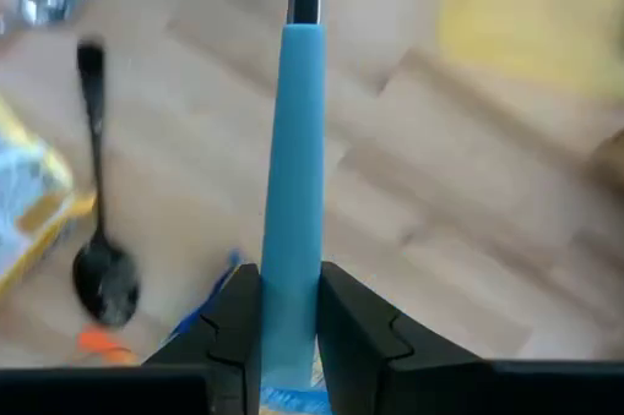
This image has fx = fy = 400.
Q1. Give me a length estimate for the light blue handle at pixel (296, 191).
A. 9.0 centimetres B. 17.9 centimetres C. 4.5 centimetres D. 35.6 centimetres
A1. A

Q2. Would a 2.9 centimetres slot accommodate the light blue handle at pixel (296, 191) widthwise?
A. No B. Yes
A2. B

Q3. Estimate the distance from the camera to the light blue handle at pixel (296, 191).
A. 2.7 centimetres B. 9.6 centimetres C. 5.1 centimetres D. 18.1 centimetres
A3. B

